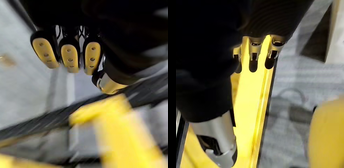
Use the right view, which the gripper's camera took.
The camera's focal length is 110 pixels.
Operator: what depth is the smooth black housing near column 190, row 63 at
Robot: Around 4.5 centimetres.
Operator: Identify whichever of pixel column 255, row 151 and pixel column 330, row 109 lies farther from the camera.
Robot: Pixel column 255, row 151.
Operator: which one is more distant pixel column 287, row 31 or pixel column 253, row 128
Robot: Pixel column 253, row 128.
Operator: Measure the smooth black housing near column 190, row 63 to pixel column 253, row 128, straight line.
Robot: Around 43.9 centimetres.
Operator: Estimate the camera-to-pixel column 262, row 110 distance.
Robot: Around 44.6 centimetres.
